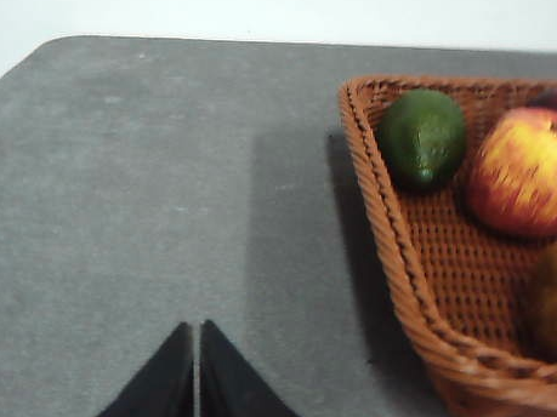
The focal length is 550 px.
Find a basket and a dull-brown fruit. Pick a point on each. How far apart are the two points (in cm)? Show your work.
Basket: at (407, 266), depth ~ 23.1 cm
Dull-brown fruit: at (555, 300), depth ~ 23.9 cm
Offset in the image plane ~ 6.8 cm
Depth offset = 23.9 - 23.1 = 0.8 cm
Straight-line distance = sqrt(offset in the image plane**2 + depth offset**2) = sqrt(6.8**2 + 0.8**2) = 6.8 cm
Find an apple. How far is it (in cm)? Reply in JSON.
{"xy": [527, 171], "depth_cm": 29.8}
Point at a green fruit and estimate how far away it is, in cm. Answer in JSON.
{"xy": [421, 137], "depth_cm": 34.8}
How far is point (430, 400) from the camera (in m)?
0.247
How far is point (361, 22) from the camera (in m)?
0.671
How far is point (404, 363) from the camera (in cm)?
26.4
